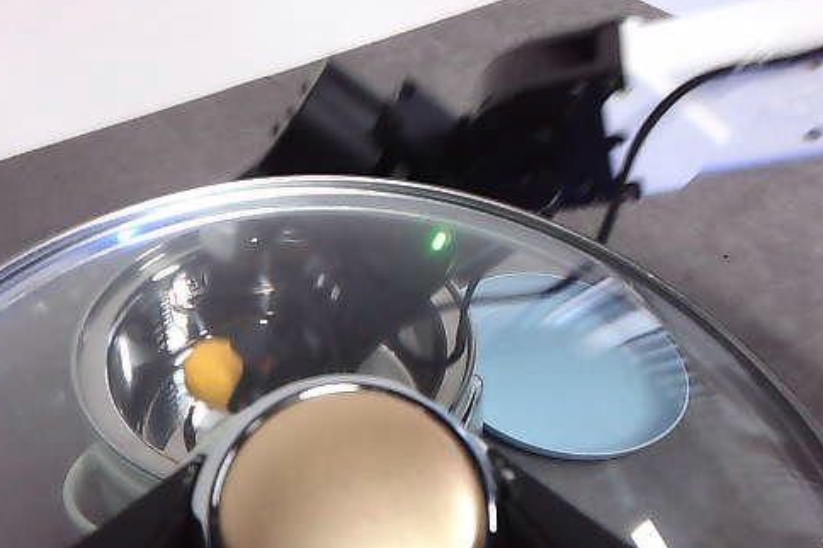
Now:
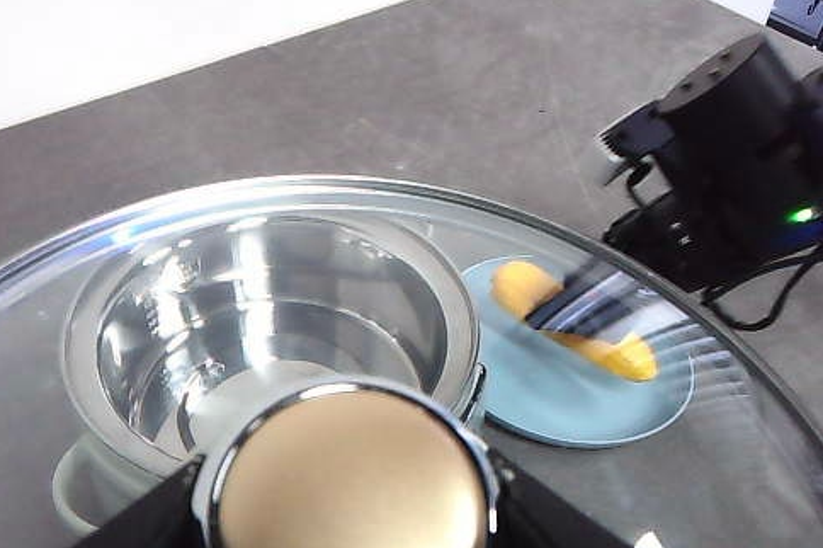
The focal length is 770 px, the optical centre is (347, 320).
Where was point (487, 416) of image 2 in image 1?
[486, 427]
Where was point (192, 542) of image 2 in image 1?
on the gripper
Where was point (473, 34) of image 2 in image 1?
[472, 63]
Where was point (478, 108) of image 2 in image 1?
hidden
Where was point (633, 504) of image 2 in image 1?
[636, 510]
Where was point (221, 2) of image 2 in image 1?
[228, 34]
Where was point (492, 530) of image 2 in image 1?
on the gripper
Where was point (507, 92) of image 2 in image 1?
hidden
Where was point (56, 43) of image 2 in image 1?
[69, 73]
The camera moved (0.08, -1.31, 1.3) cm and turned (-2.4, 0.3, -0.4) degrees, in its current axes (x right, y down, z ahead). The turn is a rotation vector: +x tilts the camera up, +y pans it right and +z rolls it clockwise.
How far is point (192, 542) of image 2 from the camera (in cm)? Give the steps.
Same point in image 1: it moves with the camera, so can't triangulate
Depth by eye ≈ 10.9 cm
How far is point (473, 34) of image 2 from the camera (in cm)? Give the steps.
Same point in image 1: (472, 63)
Lens distortion: small
Corrected for the turn = (472, 63) rotated by (2.4, -0.3, 0.4) degrees = (472, 28)
Parallax in y = 28 - 34 = -6 px, too small to triangulate
Depth by eye ≈ 95.4 cm
